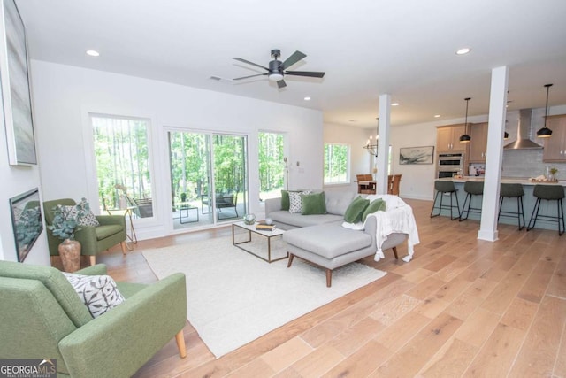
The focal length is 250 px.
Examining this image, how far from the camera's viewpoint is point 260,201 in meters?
6.05

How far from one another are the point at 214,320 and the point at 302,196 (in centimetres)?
255

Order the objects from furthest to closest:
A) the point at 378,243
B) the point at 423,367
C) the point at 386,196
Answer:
the point at 386,196 → the point at 378,243 → the point at 423,367

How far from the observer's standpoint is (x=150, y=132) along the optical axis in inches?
175

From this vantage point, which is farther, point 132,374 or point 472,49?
point 472,49

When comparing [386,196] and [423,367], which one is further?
[386,196]

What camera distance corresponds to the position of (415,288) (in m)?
2.62

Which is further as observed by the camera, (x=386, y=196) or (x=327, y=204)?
(x=327, y=204)

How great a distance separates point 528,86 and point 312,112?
439 centimetres

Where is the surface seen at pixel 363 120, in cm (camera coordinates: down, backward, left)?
(-231, -855, -275)

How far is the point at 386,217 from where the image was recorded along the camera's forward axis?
3.03 m

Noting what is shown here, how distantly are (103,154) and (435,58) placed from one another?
5.29 meters

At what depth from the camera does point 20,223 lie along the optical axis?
1.83 m

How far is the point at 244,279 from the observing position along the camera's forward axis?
2.84 meters

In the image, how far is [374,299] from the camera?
2.41 metres

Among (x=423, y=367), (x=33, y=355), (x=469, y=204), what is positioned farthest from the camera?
(x=469, y=204)

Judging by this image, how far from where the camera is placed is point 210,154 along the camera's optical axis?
5172mm

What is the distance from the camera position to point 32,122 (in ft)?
8.40

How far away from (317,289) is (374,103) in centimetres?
500

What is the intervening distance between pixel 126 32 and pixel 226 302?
3079 mm

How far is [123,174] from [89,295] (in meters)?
3.69

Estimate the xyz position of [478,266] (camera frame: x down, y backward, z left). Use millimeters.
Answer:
(968, -3168, -2464)

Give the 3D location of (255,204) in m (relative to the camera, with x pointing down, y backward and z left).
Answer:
(0.35, -5.84, 0.65)
